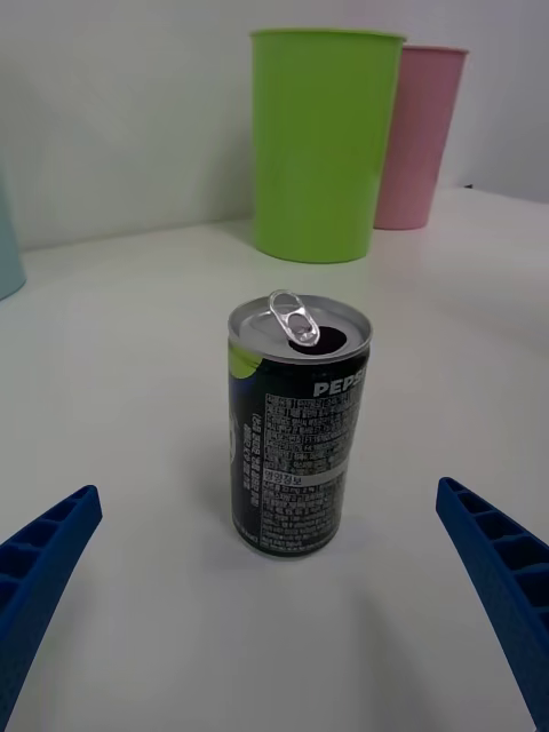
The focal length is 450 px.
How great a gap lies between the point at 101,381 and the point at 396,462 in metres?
0.204

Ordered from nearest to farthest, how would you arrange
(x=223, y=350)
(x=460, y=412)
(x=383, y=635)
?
(x=383, y=635) < (x=460, y=412) < (x=223, y=350)

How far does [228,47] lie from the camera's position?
1.853 feet

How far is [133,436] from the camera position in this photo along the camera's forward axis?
26.6 centimetres

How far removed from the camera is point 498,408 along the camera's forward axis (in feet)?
0.971

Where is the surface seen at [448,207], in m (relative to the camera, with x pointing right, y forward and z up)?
(0.316, 0.802, 0.288)

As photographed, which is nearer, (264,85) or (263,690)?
(263,690)

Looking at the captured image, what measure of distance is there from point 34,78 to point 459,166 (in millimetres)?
779

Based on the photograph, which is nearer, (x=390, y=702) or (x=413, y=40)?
(x=390, y=702)

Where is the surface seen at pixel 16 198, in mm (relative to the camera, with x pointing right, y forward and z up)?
(-296, 515, 196)

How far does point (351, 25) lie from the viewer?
0.642m

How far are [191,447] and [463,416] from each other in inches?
6.80

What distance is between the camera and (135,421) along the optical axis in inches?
10.90

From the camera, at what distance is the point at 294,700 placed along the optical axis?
15.3cm

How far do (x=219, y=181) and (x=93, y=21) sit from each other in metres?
0.227

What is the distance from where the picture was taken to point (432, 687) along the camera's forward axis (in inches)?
6.17

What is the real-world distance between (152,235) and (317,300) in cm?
49.0

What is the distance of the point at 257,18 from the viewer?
0.569 metres

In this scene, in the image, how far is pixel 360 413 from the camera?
0.288 m

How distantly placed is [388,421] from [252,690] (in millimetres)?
169

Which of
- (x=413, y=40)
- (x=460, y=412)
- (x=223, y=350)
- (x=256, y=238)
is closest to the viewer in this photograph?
(x=460, y=412)

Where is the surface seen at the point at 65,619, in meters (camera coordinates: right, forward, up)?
(-0.081, 0.174, -0.098)

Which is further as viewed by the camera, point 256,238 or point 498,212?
point 498,212
